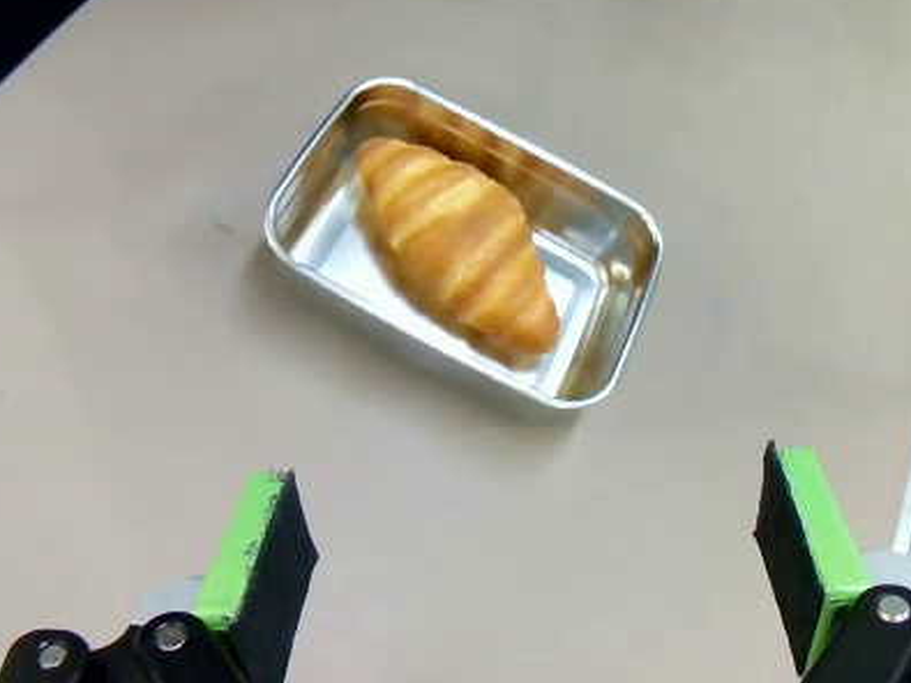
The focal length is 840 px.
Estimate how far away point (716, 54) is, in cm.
60.2
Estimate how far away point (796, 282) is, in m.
0.522
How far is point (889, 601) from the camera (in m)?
0.095
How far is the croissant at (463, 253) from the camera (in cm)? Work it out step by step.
Actual span ~ 12.2 cm
Opposite edges: (409, 144), (513, 352)
Span in the image = sqrt((513 - 409)**2 + (352 - 144)**2) = 233 px
Depth = focal length * actual span / span in the image = 840 * 12.2 / 233 = 44.0 cm
